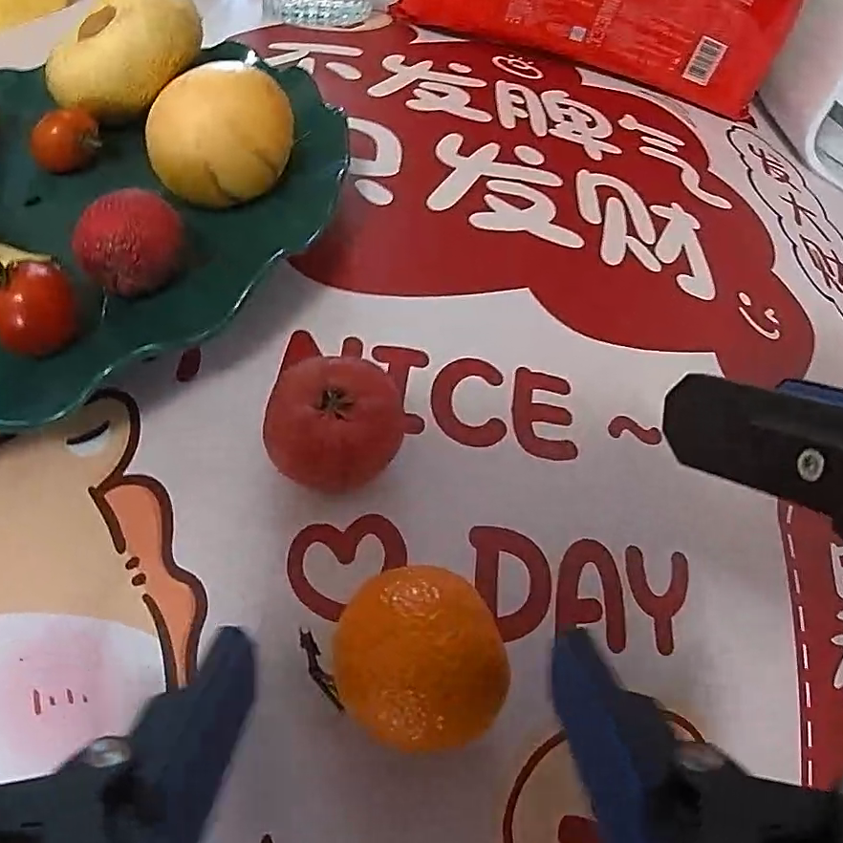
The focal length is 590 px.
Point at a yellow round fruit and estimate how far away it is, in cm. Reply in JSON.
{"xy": [220, 125], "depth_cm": 15.5}
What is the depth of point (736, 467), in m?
0.095
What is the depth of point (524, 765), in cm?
13.3
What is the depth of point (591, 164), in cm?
25.5
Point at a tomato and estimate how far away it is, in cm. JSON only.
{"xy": [66, 139], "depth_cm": 16.9}
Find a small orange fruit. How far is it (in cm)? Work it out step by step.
Location: (422, 669)
Endpoints: (335, 679), (501, 640)
Span in the image = √((501 - 335)² + (679 - 640)²) = 171 px
Physical span ≈ 3.4 cm
Distance = focal length × physical span / span in the image = 590 × 3.4 / 171 = 11.7 cm
